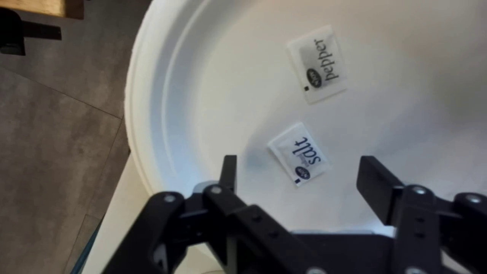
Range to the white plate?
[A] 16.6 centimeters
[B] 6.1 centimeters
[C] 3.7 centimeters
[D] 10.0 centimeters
A
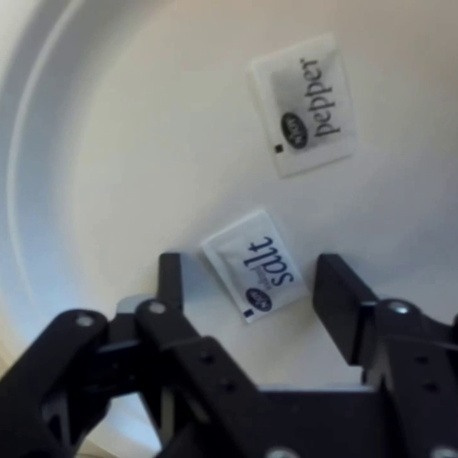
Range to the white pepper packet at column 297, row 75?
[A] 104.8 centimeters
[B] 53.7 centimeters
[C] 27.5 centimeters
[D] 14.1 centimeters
D
